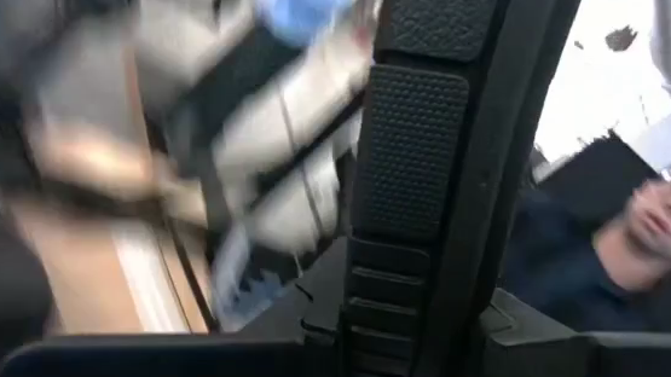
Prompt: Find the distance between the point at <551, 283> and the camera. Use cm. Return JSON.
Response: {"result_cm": 72.5}

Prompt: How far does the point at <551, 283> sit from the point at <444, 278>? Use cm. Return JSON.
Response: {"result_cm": 79.1}

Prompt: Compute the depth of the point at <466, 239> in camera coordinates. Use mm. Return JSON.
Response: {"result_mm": 59}

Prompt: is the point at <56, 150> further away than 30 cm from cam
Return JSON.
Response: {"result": true}

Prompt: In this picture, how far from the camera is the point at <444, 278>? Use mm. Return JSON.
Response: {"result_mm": 61}

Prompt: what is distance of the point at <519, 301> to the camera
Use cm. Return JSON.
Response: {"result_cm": 6.7}

